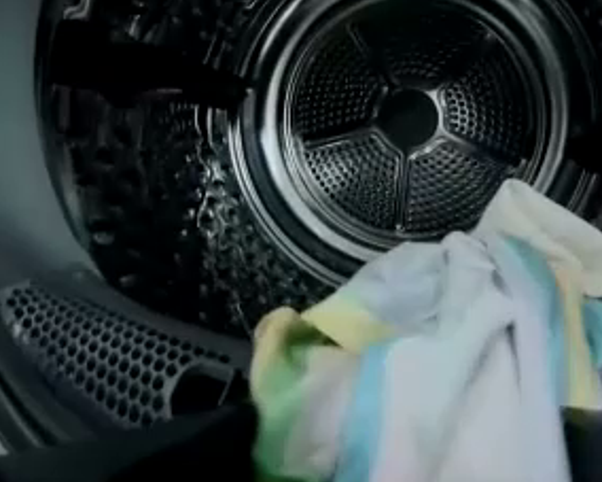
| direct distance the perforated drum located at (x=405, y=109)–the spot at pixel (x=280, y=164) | 8.4 inches |
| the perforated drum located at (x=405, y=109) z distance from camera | 17.8 inches |
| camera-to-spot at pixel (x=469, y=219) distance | 17.1 inches |
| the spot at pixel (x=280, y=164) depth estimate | 20.5 inches |
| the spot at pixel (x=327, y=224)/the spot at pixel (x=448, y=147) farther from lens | the spot at pixel (x=327, y=224) |
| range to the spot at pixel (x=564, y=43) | 11.7 inches |
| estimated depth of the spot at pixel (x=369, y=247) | 19.5 inches |
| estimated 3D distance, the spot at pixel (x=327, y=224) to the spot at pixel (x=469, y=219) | 8.8 inches |
